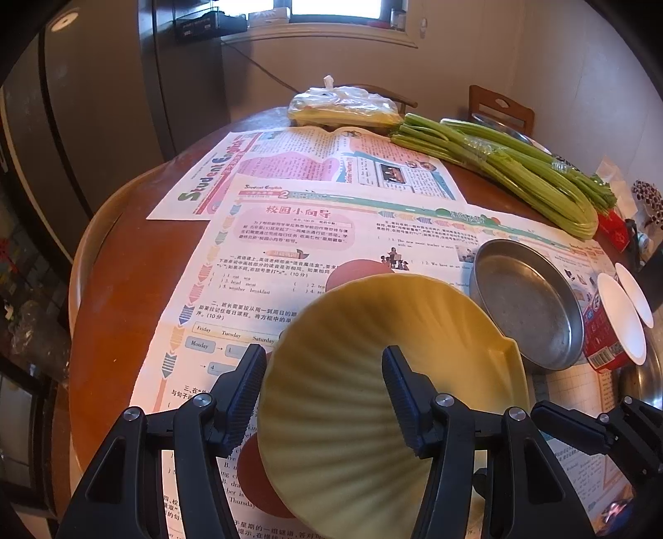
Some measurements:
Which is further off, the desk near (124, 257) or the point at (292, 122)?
point at (292, 122)
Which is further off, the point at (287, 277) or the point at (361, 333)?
point at (287, 277)
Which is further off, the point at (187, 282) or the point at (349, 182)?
point at (349, 182)
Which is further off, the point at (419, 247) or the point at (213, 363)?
point at (419, 247)
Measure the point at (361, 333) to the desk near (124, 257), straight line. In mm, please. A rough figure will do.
236
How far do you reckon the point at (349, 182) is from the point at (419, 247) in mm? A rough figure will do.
115
